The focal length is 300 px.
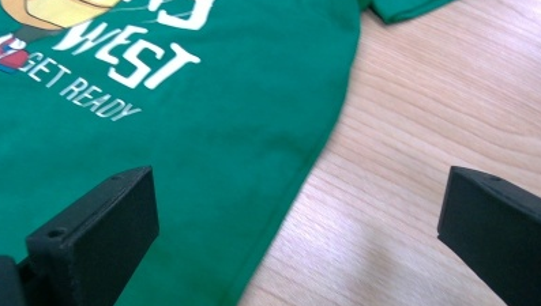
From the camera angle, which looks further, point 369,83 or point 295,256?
point 369,83

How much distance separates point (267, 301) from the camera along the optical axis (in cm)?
11.1

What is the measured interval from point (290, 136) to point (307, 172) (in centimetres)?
1.9

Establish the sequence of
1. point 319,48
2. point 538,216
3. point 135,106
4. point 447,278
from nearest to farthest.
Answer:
1. point 538,216
2. point 447,278
3. point 135,106
4. point 319,48

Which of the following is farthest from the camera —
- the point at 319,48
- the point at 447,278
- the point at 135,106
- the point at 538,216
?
the point at 319,48

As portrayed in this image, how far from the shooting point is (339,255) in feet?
0.391

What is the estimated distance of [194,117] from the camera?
0.465ft

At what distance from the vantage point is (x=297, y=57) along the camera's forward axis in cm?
16.1

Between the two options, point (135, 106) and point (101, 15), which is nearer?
point (135, 106)

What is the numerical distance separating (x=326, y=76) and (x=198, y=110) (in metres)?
0.068

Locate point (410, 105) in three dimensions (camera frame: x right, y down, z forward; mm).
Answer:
(72, -24, 151)

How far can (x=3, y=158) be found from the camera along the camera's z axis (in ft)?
0.427

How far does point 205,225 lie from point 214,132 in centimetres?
4.3

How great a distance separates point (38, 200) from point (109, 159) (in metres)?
0.032

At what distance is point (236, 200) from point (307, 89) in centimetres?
6.8

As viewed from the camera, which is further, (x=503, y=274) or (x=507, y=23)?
(x=507, y=23)

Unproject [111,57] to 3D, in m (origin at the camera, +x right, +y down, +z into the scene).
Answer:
(-0.084, -0.050, 0.156)

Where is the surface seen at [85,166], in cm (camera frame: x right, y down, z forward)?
(-8.1, 0.6, 12.9)

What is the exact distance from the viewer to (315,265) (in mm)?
117

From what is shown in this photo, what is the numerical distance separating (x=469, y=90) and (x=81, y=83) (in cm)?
20.1

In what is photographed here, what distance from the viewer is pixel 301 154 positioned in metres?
0.136

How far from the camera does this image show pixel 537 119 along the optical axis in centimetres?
15.0

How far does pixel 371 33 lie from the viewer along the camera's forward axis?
0.565 feet
